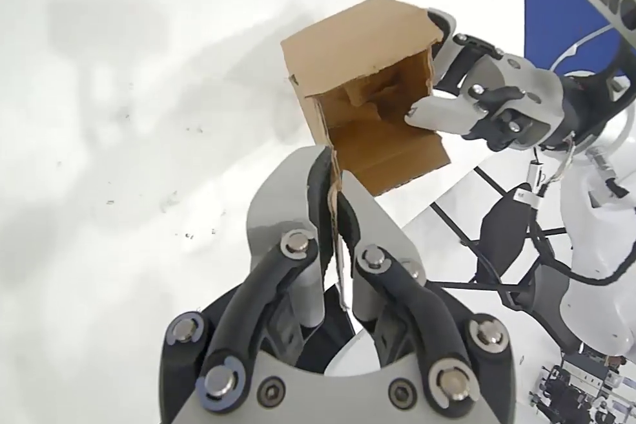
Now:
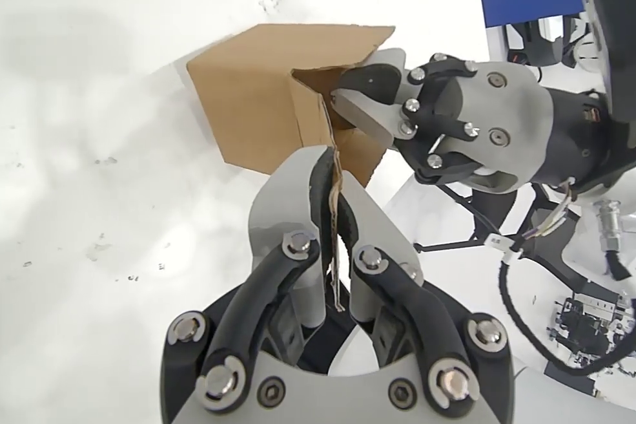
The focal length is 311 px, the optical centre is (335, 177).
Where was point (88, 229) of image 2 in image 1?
[164, 181]
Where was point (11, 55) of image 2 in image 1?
[144, 22]
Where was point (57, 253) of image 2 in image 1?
[134, 196]
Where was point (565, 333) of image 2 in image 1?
[548, 401]
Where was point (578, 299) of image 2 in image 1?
[566, 369]
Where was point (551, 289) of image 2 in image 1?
[541, 351]
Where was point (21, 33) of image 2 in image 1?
[155, 6]
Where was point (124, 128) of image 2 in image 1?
[213, 103]
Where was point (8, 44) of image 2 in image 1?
[143, 12]
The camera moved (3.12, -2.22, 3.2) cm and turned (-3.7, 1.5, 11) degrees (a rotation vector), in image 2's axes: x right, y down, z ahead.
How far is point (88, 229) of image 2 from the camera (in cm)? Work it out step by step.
Match in image 1: (164, 181)
Lens distortion: too large to triangulate
Depth ≈ 20.8 cm
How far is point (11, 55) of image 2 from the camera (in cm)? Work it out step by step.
Match in image 1: (144, 22)
Lens distortion: too large to triangulate
Depth ≈ 16.8 cm
